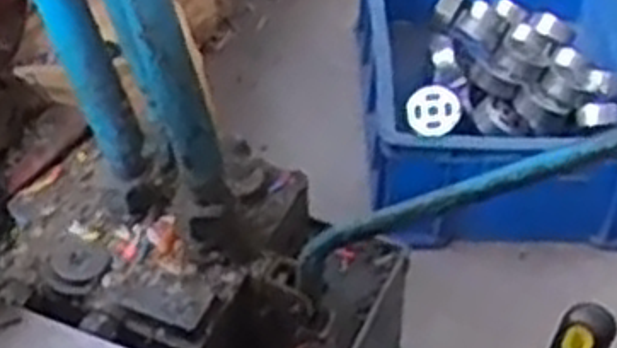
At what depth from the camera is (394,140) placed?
110.7cm

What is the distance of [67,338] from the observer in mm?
529

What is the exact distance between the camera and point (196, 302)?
0.649 metres

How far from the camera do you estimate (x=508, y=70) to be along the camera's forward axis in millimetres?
1189

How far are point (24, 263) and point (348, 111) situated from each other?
2.214ft

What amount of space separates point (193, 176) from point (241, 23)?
83.8 centimetres

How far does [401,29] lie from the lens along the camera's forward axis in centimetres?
143.7

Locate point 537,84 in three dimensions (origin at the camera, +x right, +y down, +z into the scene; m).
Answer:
(0.230, -0.091, 1.191)

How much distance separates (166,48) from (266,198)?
6.76 inches

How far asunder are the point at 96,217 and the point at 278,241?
0.122 metres

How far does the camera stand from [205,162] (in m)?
0.643

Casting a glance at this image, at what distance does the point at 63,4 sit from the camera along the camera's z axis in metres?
0.603

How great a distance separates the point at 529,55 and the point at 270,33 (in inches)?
14.68

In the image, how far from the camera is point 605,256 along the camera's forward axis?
1.193 meters

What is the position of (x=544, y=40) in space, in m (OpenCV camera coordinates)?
(0.246, -0.141, 1.235)

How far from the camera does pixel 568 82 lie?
1200mm

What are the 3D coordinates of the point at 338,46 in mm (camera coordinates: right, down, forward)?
(38, -164, 1491)
